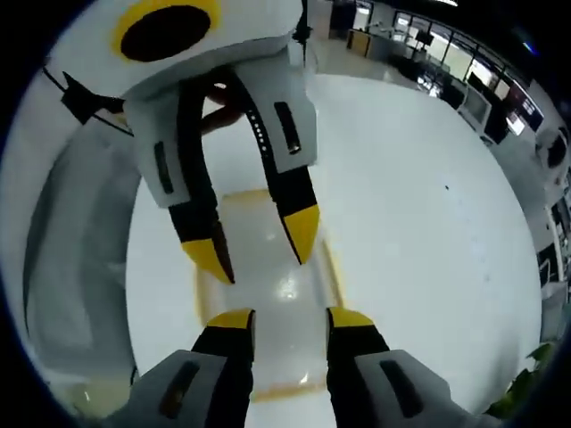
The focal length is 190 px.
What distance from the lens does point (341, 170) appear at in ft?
0.94

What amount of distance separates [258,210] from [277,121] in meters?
0.18

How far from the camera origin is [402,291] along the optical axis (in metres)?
0.20

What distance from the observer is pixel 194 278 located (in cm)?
20.6

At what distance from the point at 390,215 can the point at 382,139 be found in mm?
184

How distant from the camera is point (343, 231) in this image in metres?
0.24

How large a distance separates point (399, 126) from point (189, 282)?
53.1 centimetres

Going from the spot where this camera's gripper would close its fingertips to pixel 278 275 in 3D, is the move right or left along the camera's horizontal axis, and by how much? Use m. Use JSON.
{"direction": "left", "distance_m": 0.023}

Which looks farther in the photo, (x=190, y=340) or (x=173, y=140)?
(x=190, y=340)

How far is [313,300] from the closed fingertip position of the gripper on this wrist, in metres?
0.08

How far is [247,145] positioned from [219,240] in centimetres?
24.2

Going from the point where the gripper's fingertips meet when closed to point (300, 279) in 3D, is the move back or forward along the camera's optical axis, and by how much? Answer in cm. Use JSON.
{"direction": "forward", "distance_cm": 8.4}

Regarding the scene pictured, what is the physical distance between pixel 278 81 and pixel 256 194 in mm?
199

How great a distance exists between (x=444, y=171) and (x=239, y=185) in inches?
17.11

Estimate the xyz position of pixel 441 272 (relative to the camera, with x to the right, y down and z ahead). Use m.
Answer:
(0.236, 0.083, 0.213)

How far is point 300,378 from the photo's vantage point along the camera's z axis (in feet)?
0.52

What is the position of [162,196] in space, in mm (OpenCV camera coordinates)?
(-66, -12, 83)

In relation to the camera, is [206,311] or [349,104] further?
[349,104]

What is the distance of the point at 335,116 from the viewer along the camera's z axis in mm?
360

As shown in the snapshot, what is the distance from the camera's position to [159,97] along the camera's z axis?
0.06 m

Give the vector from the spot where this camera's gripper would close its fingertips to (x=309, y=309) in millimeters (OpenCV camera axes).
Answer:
(12, 48, 68)

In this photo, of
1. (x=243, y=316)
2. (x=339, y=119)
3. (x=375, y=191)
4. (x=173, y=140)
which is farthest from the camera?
(x=339, y=119)

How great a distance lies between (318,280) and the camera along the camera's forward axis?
0.693 ft

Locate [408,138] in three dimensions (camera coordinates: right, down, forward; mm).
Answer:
(279, -188, 348)

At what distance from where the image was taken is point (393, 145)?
32.8 cm

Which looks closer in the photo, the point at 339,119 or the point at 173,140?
the point at 173,140

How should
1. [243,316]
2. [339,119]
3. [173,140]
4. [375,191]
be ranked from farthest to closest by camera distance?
[339,119], [375,191], [243,316], [173,140]
